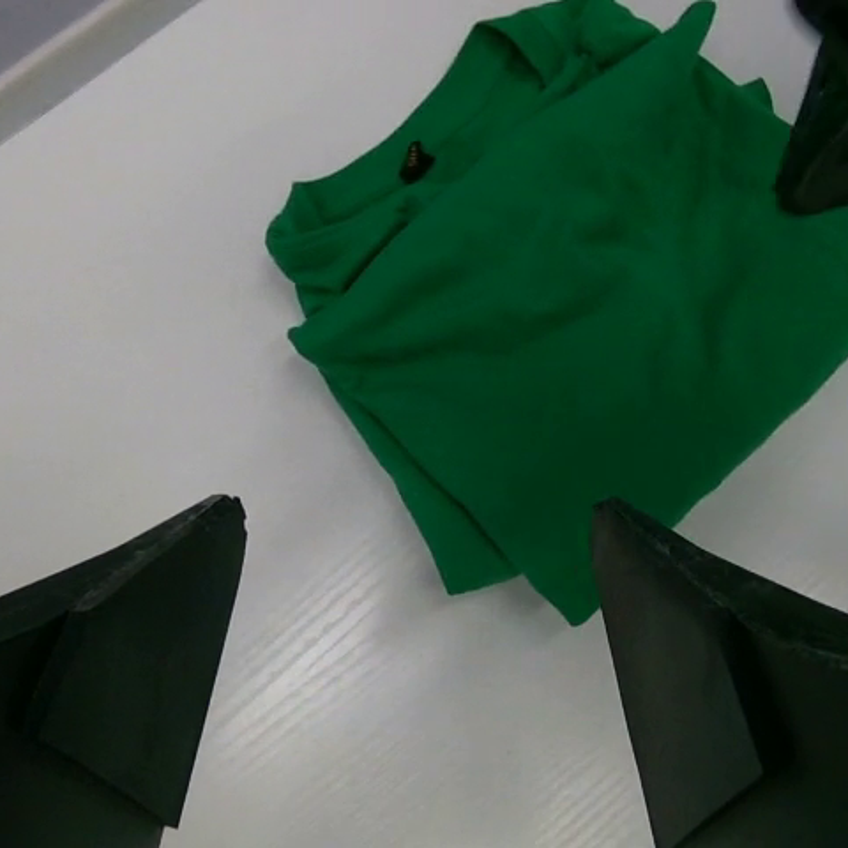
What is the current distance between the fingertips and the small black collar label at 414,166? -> 23.2 centimetres
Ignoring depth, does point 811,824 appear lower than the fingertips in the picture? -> yes
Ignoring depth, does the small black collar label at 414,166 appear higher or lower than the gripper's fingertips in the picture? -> higher
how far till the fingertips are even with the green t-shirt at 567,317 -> 14.7 centimetres
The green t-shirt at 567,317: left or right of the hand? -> right
